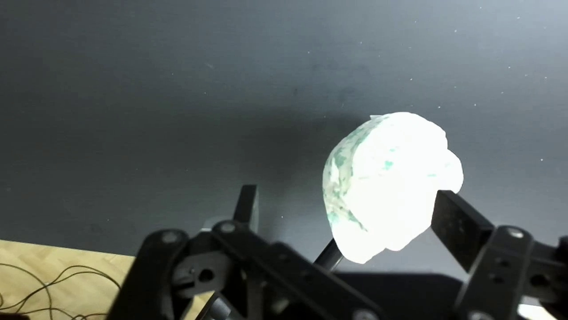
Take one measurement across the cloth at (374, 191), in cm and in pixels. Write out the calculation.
True span ~ 13.5 cm
Endpoints: (330, 227), (445, 135)
Span in the image = sqrt((445 - 330)**2 + (227 - 135)**2) = 147 px
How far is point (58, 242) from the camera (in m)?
0.578
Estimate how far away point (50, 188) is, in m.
0.526
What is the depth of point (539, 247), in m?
0.115
